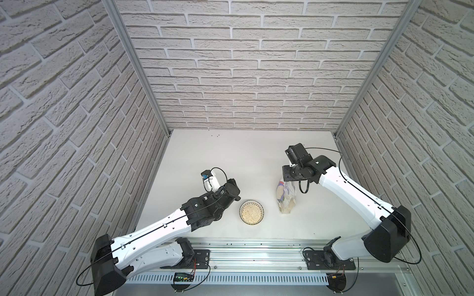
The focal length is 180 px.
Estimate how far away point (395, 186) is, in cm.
78.8
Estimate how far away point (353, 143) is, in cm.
110.1
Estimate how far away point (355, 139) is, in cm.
107.9
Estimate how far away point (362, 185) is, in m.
1.014
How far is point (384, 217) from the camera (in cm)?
42.3
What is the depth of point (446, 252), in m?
0.592
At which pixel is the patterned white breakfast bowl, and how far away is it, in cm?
(251, 212), 82.7 cm
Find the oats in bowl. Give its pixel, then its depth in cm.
(251, 212), 82.7 cm
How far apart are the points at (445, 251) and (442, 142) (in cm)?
36.1
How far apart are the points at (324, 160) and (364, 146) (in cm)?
60.5
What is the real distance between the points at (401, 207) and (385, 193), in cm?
50.0
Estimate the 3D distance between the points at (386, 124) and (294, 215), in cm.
61.4
